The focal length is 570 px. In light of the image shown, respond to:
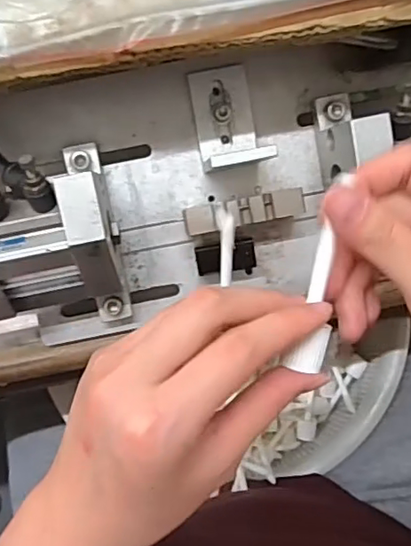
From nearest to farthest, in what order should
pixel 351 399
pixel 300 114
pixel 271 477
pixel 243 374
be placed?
1. pixel 243 374
2. pixel 300 114
3. pixel 271 477
4. pixel 351 399

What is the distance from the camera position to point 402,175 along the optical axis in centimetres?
23.7

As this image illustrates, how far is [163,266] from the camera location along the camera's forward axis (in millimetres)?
366

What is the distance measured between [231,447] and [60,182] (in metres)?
0.157

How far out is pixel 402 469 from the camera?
50.6 cm

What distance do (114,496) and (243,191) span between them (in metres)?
0.217

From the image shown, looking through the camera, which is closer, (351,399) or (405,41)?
(405,41)

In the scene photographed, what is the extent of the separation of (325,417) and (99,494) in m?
0.422

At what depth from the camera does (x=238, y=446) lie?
8.72 inches

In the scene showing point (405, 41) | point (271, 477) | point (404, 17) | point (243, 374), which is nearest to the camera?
point (243, 374)

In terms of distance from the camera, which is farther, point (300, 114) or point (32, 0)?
point (300, 114)

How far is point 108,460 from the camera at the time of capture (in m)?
0.200

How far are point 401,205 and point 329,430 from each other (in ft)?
1.257

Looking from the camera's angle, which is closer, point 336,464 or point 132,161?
point 132,161

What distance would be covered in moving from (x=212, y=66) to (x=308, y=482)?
0.358 meters

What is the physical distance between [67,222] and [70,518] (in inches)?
5.65

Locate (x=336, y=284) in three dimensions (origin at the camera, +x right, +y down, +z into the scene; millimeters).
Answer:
(55, 5, 243)

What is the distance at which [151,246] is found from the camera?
0.364 metres

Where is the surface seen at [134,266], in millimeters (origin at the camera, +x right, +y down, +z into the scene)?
(-46, -5, 365)

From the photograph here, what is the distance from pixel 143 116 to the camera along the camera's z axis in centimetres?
35.4

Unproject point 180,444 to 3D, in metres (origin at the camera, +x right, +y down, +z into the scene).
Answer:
(-0.009, 0.058, 0.194)

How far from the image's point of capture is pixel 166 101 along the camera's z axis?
353 millimetres

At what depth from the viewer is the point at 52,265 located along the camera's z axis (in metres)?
0.307
